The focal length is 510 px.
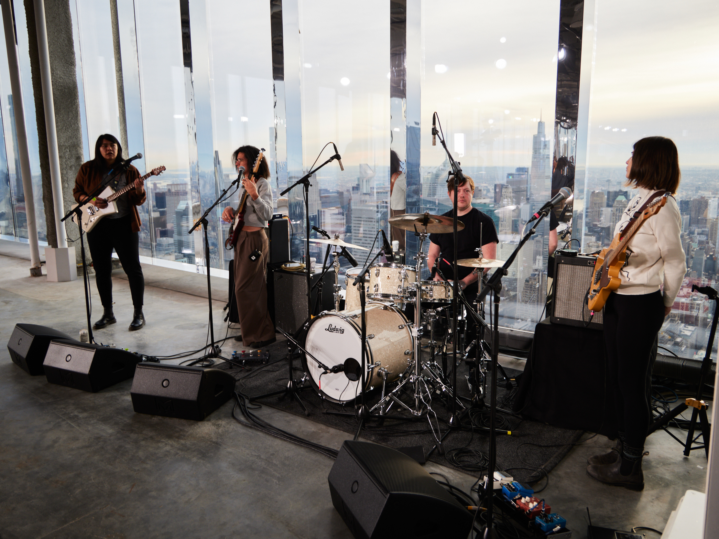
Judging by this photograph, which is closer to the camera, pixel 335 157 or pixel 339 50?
pixel 335 157

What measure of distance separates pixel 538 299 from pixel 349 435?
2.17 metres

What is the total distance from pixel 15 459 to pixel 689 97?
15.7 feet

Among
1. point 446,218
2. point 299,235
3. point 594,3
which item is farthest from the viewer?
point 299,235

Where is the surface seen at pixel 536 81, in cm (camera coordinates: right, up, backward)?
(141, 150, -408)

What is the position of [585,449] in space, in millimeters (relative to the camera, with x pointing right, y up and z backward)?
(1287, -1025, -2915)

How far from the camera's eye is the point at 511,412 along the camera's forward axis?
333cm

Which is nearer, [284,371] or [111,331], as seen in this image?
[284,371]

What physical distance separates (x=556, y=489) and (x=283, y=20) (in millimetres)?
4976

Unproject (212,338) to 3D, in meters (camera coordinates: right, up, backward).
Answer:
(-1.24, -0.58, -4.29)

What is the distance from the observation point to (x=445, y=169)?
4665mm

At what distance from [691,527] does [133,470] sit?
250 centimetres

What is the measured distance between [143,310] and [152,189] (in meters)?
2.18

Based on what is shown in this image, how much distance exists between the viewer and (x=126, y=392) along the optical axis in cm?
373

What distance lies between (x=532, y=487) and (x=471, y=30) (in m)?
3.58

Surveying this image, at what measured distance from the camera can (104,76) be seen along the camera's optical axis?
7.61 m

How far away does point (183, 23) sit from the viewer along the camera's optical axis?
6227mm

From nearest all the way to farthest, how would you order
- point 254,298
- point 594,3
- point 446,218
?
point 446,218, point 594,3, point 254,298

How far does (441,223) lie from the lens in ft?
10.1

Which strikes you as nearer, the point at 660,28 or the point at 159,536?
the point at 159,536

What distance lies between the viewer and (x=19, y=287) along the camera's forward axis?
23.4 feet

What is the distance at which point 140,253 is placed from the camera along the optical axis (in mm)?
7966

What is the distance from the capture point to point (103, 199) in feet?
15.3
